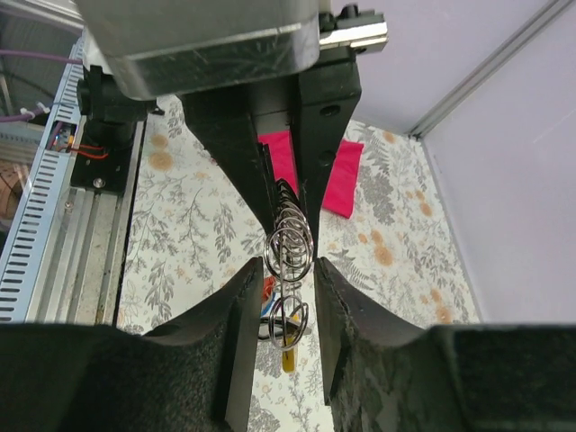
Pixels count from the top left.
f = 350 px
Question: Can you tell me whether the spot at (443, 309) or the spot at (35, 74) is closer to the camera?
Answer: the spot at (35, 74)

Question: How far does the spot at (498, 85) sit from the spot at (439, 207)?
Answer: approximately 0.313 meters

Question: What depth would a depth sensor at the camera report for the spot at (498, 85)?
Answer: approximately 0.822 meters

